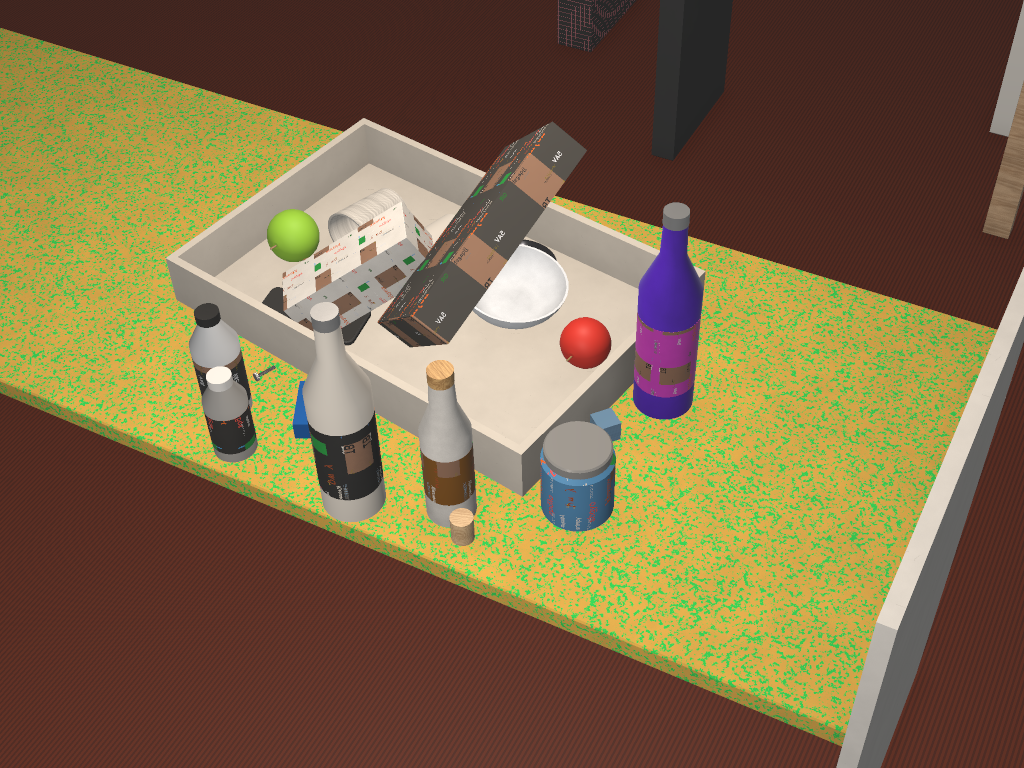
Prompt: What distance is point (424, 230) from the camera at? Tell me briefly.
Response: About 1.84 m.

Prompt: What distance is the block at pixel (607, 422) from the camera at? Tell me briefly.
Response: About 1.72 m.

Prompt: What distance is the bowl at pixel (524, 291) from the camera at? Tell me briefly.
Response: About 1.89 m.

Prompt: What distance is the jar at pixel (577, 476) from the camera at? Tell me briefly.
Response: About 1.57 m.

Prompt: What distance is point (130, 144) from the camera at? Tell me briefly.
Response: About 2.20 m.

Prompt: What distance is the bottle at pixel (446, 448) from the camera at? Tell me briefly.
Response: About 1.55 m.

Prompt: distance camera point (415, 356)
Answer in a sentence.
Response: Point (415, 356) sits about 1.85 m away.

